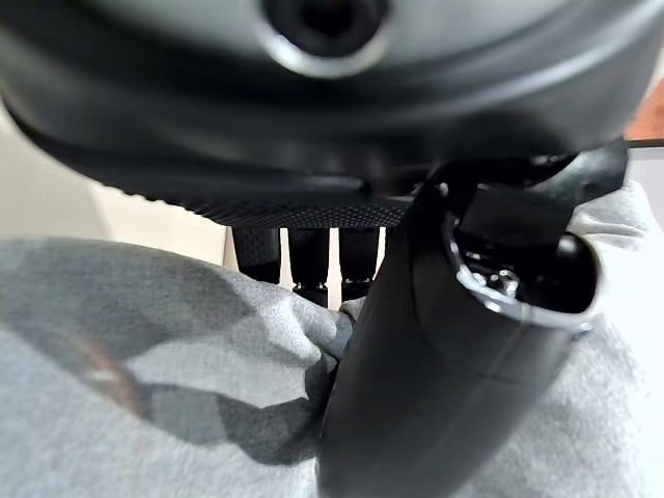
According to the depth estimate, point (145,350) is 102 millimeters from the camera.
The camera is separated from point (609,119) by 57 millimeters.
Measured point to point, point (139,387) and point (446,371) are 93 millimeters apart.
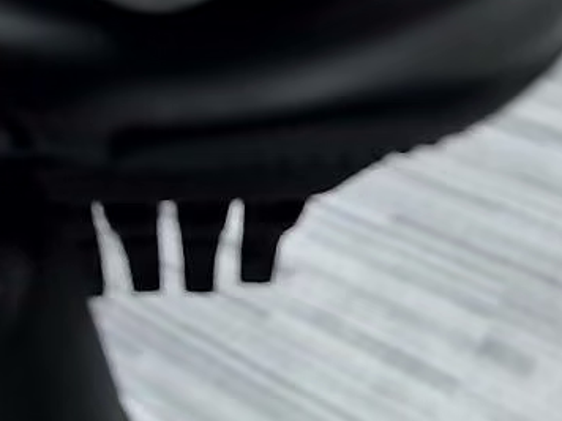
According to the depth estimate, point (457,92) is 69 millimeters from the camera.
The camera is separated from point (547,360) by 618 millimeters.
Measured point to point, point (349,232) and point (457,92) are 655 millimeters apart.
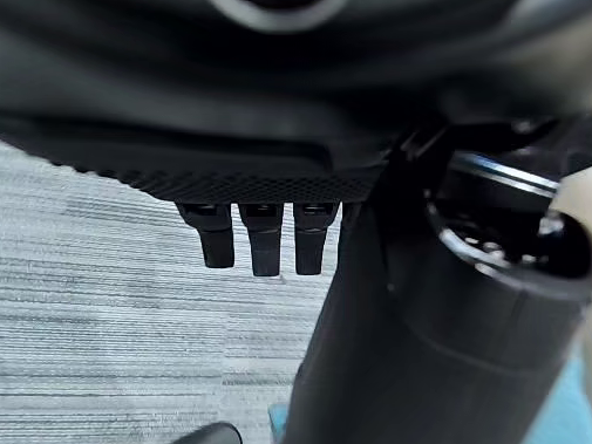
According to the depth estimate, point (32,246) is 558 millimeters from the camera.
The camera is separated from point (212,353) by 567 millimeters.
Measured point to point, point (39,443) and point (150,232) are 333 millimeters apart.
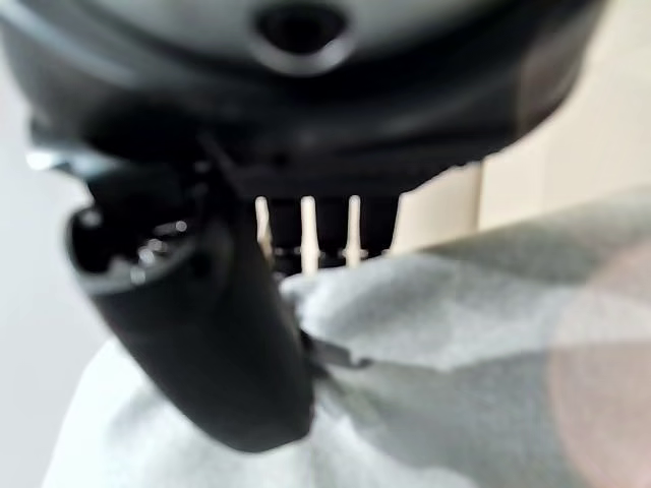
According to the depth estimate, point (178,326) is 65 millimeters from the camera.
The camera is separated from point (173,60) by 43 millimeters.
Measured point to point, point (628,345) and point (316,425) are 115 millimeters apart.
